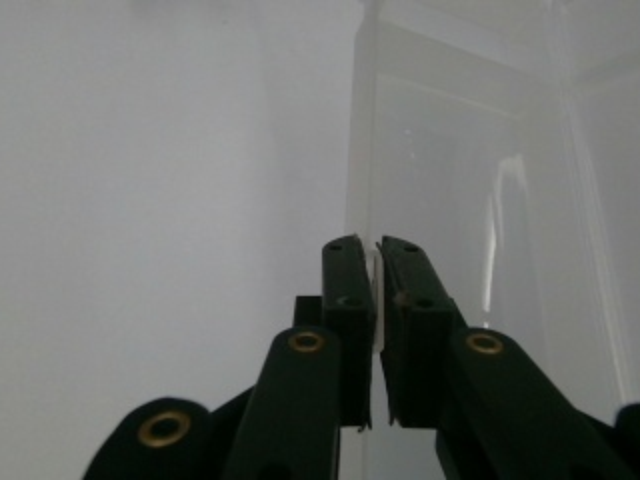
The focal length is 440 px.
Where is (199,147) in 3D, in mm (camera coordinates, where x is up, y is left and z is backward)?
(40, 52, -188)

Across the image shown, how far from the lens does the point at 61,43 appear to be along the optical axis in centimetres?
20.9

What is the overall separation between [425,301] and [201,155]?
14.8 cm

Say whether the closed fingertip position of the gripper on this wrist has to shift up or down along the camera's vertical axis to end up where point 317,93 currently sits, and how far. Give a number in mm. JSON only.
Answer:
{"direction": "up", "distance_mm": 77}

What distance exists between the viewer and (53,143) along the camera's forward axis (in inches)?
7.23

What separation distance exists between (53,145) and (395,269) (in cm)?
17.3

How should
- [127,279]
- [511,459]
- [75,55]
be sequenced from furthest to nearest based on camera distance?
[75,55] > [127,279] > [511,459]

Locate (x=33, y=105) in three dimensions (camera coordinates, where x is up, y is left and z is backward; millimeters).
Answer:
(60, 126, -192)

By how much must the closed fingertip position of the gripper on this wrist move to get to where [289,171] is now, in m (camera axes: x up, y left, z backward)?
(0.036, 0.023, -0.074)

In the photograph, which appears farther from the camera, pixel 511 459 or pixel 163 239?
pixel 163 239

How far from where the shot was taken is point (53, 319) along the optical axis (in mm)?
152

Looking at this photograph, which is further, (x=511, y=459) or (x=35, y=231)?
(x=35, y=231)

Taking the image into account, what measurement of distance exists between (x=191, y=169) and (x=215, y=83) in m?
0.050

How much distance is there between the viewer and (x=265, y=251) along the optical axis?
0.556ft

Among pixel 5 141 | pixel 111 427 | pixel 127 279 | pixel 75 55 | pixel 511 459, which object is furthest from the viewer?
pixel 75 55

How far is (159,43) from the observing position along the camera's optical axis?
214mm

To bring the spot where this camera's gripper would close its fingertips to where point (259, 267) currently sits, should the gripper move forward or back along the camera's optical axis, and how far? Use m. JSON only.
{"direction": "forward", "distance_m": 0.054}

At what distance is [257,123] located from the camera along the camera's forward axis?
19.7 centimetres

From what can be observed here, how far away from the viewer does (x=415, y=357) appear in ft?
0.199

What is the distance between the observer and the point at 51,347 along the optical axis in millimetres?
148

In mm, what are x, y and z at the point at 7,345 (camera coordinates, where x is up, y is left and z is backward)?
(-35, 106, -147)

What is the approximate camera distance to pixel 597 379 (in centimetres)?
11.0

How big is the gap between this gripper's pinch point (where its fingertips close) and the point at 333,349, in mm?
58

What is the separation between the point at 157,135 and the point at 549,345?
0.555 feet

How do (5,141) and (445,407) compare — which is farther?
(5,141)

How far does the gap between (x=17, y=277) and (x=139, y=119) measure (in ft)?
0.266
